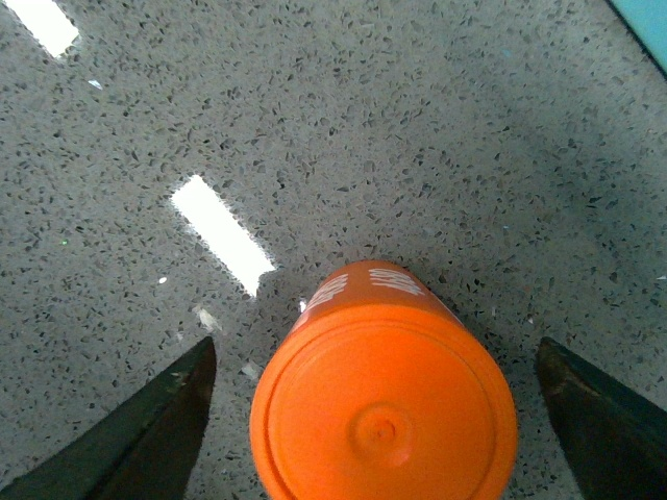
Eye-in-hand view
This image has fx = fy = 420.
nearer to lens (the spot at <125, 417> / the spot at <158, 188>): spot at <125, 417>
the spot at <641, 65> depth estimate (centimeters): 13.7
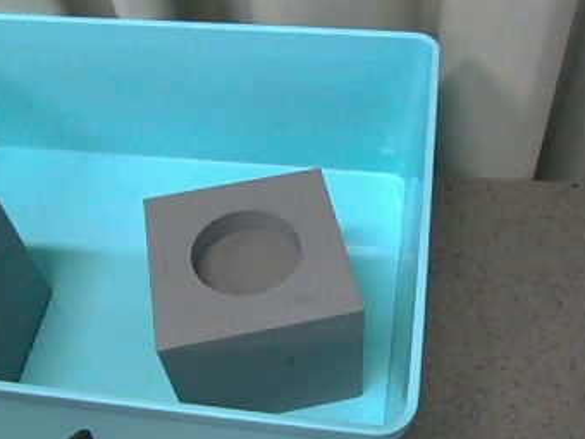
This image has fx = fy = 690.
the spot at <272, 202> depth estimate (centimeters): 33.3
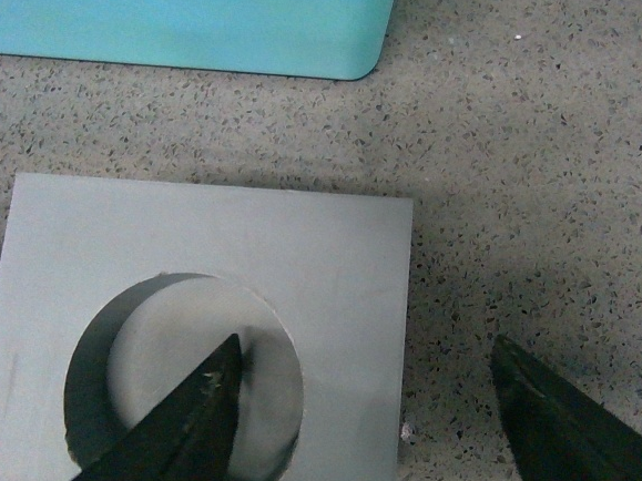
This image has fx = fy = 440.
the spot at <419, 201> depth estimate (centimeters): 17.1
